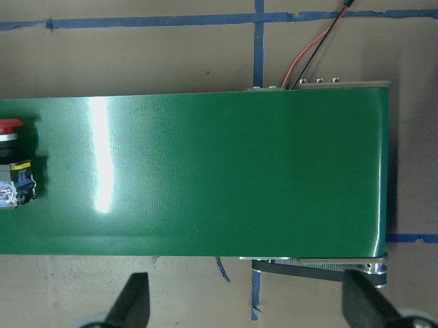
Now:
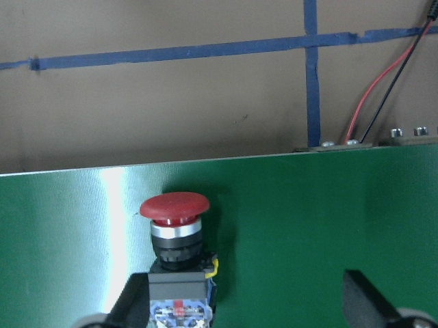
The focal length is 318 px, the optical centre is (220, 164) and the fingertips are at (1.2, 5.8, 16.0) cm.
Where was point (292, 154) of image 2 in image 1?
[229, 92]
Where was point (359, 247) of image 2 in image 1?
[272, 161]
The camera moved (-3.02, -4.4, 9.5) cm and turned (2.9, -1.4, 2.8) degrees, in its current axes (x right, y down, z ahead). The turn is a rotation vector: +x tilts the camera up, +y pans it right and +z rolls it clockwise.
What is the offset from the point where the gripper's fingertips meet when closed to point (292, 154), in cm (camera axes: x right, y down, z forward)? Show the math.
Same point in image 1: (229, 92)
Lens distortion: small
Without the rotation = (229, 92) rotated by (-2.9, 1.4, -2.8) degrees = (234, 108)
Disparity in x = 234 - 292 = -58 px
Pixels from centre = 234 - 220 = 14 px
Depth = (focal length · move right - pixels from centre · move ahead) / disparity = (318 · (-3.02) - 14 · 9.5) / (-58) = (-960.36 - 133) / (-58) = -1093.36 / (-58) = 18.9 cm
Right of the camera = (x - centre x) · depth / focal length = (292 - 220) · 18.9 / 318 = 4.3 cm
Down from the camera = (y - centre y) · depth / focal length = (154 - 164) · 18.9 / 318 = -0.6 cm
Offset = (right, down, depth) - fingertips = (4.3, -0.6, 18.9) - (1.2, 5.8, 16.0) = (3.1, -6.4, 2.9) cm
If I closed now, would that point be between the fingertips? no
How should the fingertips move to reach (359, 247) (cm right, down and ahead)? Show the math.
Same point in image 1: (272, 161)
Lens distortion: small
Without the rotation = (272, 161) rotated by (-2.9, 1.4, -2.8) degrees = (280, 174)
Disparity in x = 280 - 359 = -79 px
Pixels from centre = 280 - 220 = 60 px
Depth = (focal length · move right - pixels from centre · move ahead) / disparity = (318 · (-3.02) - 60 · 9.5) / (-79) = (-960.36 - 570) / (-79) = -1530.36 / (-79) = 19.4 cm
Right of the camera = (x - centre x) · depth / focal length = (359 - 220) · 19.4 / 318 = 8.5 cm
Down from the camera = (y - centre y) · depth / focal length = (247 - 164) · 19.4 / 318 = 5.1 cm
Offset = (right, down, depth) - fingertips = (8.5, 5.1, 19.4) - (1.2, 5.8, 16.0) = (7.3, -0.7, 3.4) cm
If I closed now, would that point be between the fingertips? no
